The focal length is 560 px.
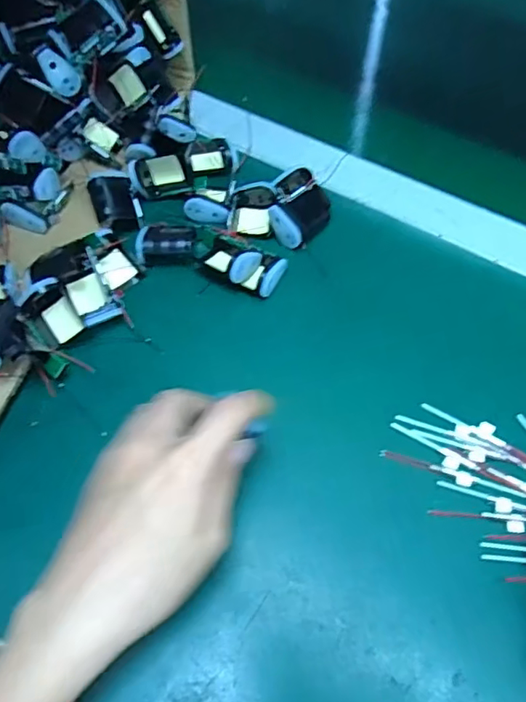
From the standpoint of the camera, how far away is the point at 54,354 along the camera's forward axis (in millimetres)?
373

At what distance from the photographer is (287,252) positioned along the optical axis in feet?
1.442

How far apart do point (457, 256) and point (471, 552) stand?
0.725 ft

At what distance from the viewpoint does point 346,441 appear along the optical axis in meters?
0.360

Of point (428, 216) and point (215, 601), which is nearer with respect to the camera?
point (215, 601)

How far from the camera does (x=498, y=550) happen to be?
328mm

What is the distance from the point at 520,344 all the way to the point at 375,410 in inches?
4.78

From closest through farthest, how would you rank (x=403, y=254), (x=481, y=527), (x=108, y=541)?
(x=108, y=541) < (x=481, y=527) < (x=403, y=254)

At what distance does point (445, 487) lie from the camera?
345 millimetres

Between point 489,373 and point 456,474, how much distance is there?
0.083 metres

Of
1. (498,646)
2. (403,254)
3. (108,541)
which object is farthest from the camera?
(403,254)

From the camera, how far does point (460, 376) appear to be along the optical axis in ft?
1.273

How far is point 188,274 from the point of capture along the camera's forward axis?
42.6cm

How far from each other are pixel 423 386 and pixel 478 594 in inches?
5.19

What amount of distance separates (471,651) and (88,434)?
268mm

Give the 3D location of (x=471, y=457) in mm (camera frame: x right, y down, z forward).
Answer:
(133, 68, 353)

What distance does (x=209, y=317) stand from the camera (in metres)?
0.412

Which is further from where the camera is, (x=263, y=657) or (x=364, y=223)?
(x=364, y=223)

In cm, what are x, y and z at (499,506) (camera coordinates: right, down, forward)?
(14.4, 9.5, 33.9)

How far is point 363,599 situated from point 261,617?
2.31 inches

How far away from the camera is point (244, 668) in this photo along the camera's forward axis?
0.998 ft

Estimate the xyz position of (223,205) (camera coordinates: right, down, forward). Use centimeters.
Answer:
(-3.2, -11.7, 44.7)
